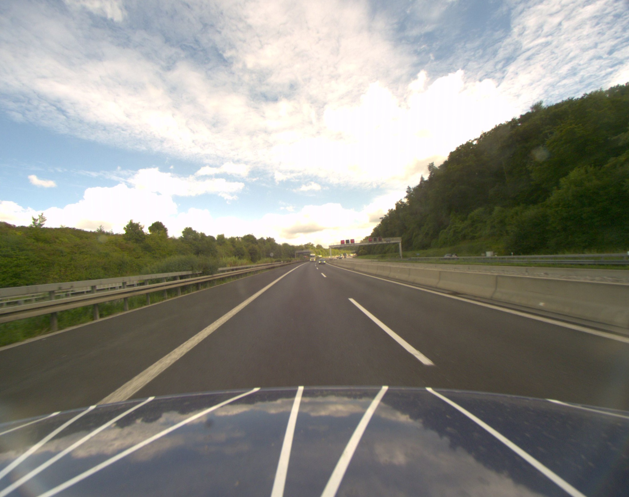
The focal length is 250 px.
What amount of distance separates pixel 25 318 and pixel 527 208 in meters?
75.4

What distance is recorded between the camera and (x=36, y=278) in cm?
3043

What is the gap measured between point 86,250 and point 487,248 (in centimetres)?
7943

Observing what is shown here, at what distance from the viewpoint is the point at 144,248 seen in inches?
2148

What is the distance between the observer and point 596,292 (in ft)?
18.8

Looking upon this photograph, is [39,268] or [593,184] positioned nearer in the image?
[39,268]

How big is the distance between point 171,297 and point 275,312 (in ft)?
24.7

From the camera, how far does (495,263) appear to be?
2970cm

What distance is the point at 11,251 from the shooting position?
1125 inches

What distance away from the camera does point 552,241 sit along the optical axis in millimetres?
40947

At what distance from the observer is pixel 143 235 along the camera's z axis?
5595cm

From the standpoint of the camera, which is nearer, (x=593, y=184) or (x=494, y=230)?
(x=593, y=184)

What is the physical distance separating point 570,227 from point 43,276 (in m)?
74.0

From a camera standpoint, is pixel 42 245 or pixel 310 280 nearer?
pixel 310 280

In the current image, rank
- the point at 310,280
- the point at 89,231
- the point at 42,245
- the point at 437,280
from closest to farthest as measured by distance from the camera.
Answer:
the point at 437,280 → the point at 310,280 → the point at 42,245 → the point at 89,231

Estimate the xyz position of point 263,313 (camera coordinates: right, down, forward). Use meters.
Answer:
(-1.65, 2.06, 7.66)

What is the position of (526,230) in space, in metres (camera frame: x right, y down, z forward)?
(37.48, -3.08, 46.60)

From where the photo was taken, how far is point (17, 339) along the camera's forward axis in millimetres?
5342

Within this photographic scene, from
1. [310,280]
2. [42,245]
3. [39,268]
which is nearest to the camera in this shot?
[310,280]

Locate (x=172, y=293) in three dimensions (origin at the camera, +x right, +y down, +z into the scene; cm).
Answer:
(-745, 235, 1243)

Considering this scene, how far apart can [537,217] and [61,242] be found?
8017 cm

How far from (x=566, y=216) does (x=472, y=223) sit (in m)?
38.2

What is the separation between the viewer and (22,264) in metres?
29.0
